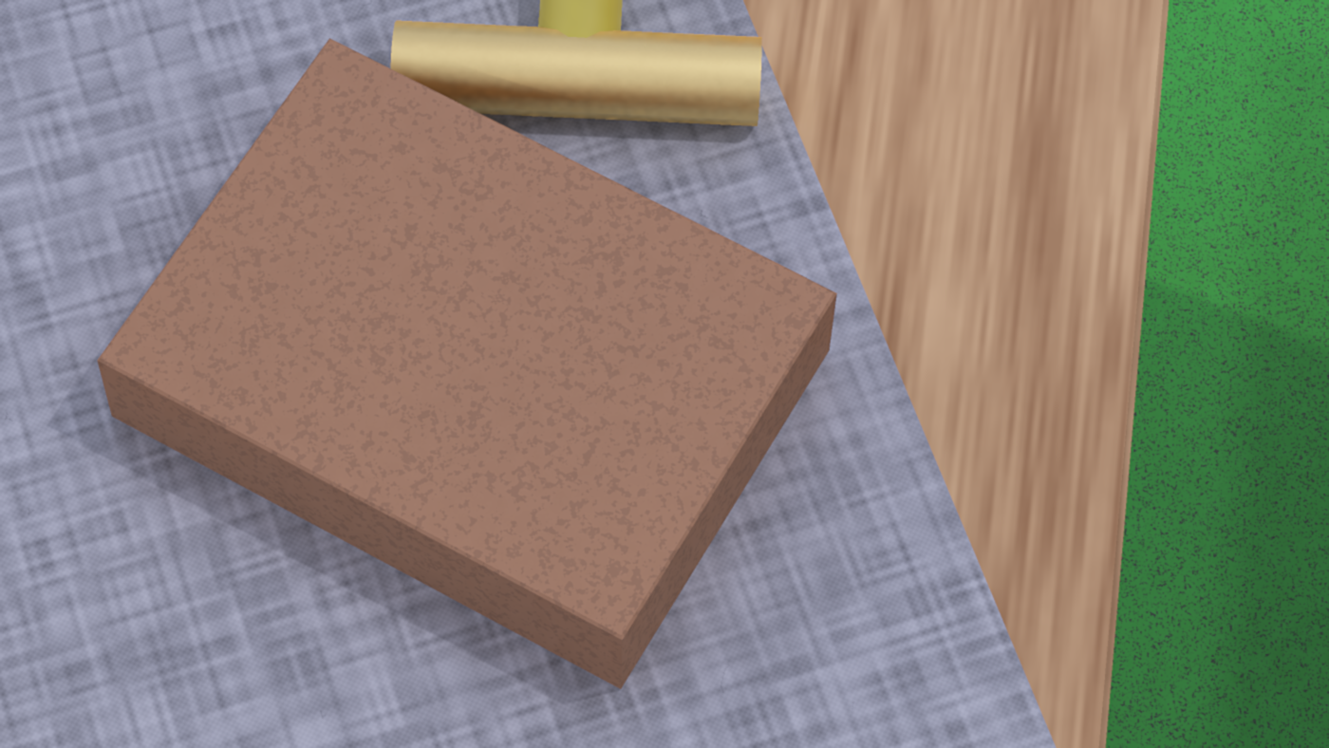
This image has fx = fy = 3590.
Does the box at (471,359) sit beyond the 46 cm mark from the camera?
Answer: Yep.
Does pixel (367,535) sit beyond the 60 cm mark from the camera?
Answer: Yep.
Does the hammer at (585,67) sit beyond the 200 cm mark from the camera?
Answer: Nope.
